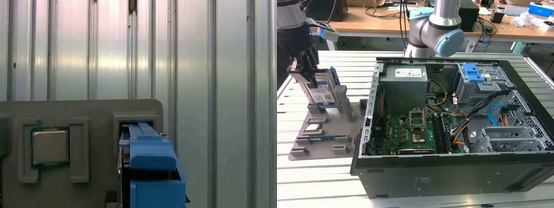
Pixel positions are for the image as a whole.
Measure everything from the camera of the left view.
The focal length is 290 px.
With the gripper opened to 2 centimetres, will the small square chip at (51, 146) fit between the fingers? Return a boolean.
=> False
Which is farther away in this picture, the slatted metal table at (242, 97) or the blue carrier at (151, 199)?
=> The slatted metal table
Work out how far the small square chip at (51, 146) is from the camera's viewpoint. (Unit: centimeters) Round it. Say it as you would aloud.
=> Twenty-six centimetres
